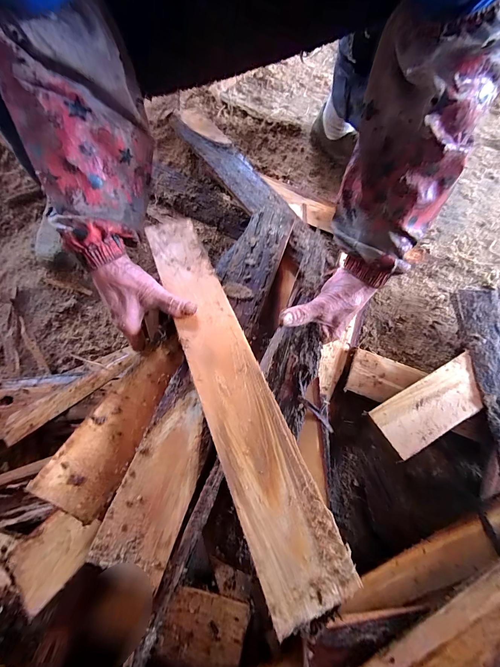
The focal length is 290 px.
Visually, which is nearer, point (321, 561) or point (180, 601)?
point (321, 561)

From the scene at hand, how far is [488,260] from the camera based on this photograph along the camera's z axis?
554 mm

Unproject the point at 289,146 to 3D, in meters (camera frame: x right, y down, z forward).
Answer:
(0.089, -0.424, 0.659)

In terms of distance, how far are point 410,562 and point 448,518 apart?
0.259 feet

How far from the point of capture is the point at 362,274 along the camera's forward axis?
35.4 centimetres

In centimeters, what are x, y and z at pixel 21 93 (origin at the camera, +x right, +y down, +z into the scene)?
(-20.2, -21.2, 25.6)

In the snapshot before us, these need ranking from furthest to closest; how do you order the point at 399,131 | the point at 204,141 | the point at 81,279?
the point at 204,141, the point at 81,279, the point at 399,131

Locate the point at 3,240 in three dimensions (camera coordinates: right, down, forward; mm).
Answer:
(-504, -189, 595)

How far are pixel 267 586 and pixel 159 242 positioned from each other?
42.0cm

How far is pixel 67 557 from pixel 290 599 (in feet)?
0.754

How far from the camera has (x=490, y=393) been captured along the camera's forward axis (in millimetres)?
416

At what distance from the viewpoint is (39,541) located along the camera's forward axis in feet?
1.008

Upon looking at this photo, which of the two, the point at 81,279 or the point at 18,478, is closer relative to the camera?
the point at 18,478

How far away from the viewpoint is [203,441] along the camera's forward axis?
319 millimetres

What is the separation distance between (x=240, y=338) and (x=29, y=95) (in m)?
0.296

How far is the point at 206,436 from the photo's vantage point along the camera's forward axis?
321 millimetres

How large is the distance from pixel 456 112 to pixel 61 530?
552 millimetres

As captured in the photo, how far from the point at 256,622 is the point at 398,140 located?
21.14 inches

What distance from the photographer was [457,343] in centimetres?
48.7

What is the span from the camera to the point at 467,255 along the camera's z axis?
55.9 centimetres

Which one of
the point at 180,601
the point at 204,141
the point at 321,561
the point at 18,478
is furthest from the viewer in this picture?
the point at 204,141

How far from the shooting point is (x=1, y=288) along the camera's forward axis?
0.556 m
